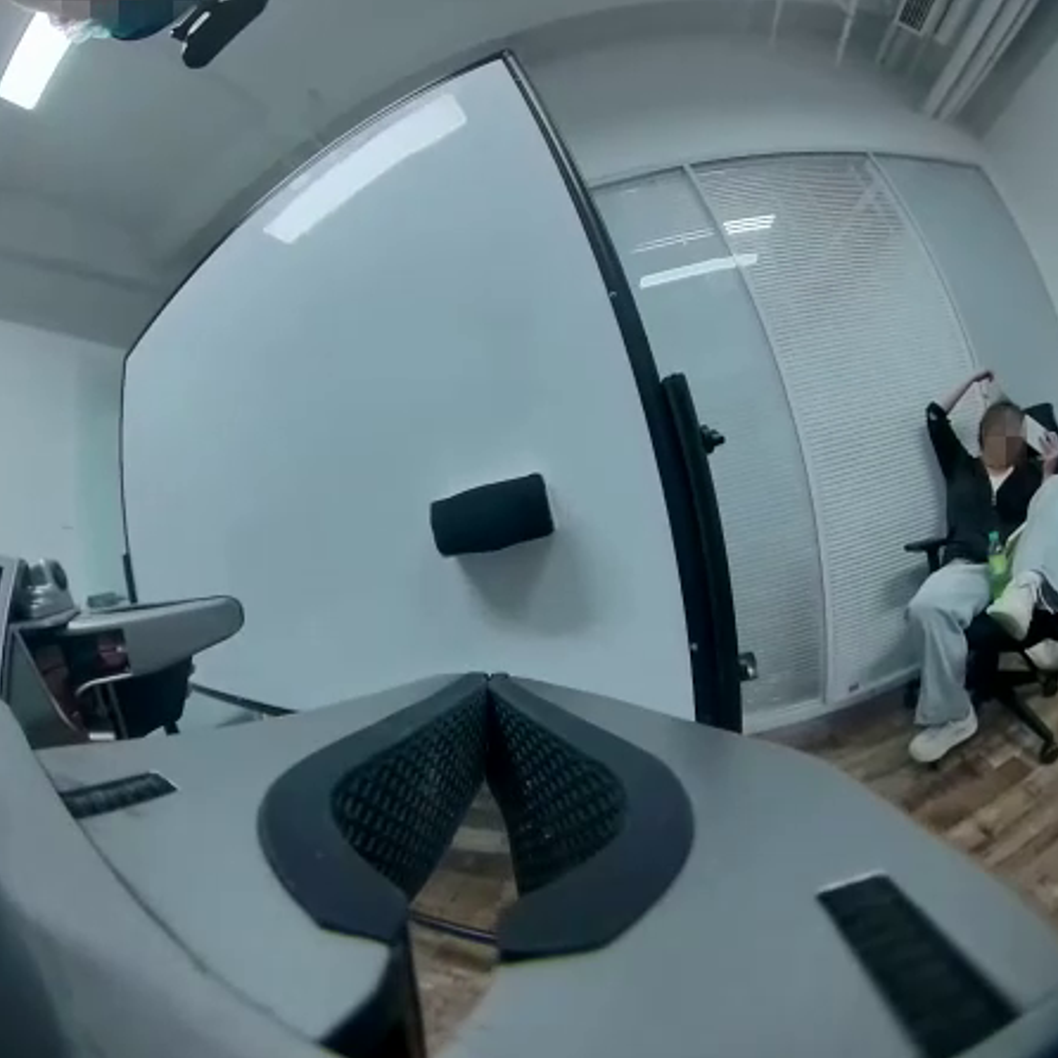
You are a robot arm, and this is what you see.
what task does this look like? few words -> Probably wiping or erasing a whiteboard
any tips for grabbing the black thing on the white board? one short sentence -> Close the jaws on its long sides and pull it gently straight off the board.
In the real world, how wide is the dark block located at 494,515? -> Approx. 5.5 cm
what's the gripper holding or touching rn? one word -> Nothing
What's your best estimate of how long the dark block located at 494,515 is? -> Approx. 10.4 cm
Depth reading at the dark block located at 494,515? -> Approx. 29.0 cm
